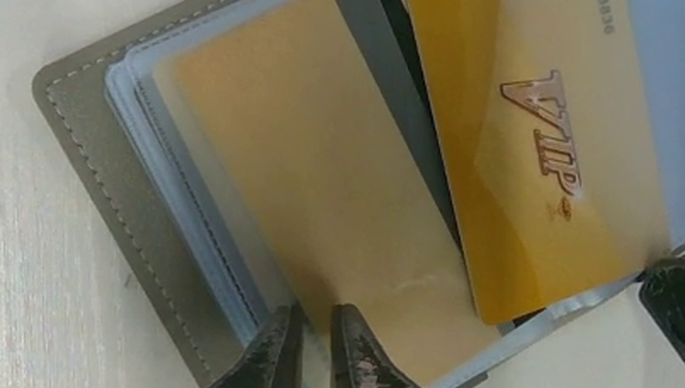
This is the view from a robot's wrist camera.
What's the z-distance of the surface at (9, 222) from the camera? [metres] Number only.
0.142
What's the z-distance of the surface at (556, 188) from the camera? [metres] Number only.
0.162
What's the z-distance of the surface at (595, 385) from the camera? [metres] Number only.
0.182
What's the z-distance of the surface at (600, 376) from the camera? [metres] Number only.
0.182
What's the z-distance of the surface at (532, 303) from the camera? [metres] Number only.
0.160
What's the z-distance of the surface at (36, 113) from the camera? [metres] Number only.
0.144
